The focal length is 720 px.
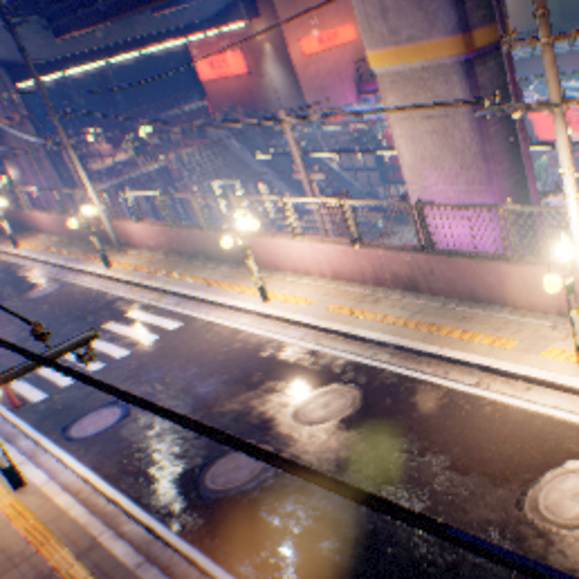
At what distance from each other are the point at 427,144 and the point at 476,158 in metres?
1.46

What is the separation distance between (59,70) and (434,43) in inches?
1273

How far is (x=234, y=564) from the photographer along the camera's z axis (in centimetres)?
1035

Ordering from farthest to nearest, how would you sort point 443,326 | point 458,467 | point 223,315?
point 223,315 > point 443,326 > point 458,467

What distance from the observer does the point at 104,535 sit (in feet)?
39.1

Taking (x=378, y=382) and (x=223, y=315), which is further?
(x=223, y=315)

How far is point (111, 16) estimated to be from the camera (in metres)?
35.8

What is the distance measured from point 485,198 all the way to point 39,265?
22648mm

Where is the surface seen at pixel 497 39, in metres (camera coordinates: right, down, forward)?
(4.34, -5.10, 14.82)

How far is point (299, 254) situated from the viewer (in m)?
20.2

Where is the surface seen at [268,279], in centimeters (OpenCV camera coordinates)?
(-41, -18, 2127)

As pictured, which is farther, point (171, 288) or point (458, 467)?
point (171, 288)

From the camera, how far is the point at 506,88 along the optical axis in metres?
15.3

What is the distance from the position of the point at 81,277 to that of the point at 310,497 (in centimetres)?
1991

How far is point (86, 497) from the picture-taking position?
44.9 feet

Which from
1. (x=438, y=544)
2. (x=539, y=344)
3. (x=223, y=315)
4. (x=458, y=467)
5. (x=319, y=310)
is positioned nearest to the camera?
(x=438, y=544)

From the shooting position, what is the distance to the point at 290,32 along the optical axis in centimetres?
4834

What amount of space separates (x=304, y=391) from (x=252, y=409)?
1.06 metres

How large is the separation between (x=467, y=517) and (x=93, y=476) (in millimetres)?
7783

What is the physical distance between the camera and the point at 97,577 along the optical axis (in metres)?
10.9

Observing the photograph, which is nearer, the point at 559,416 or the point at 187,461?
the point at 559,416

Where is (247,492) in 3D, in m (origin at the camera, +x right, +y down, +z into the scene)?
(-0.61, 3.37, 11.94)

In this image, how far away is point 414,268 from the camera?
641 inches
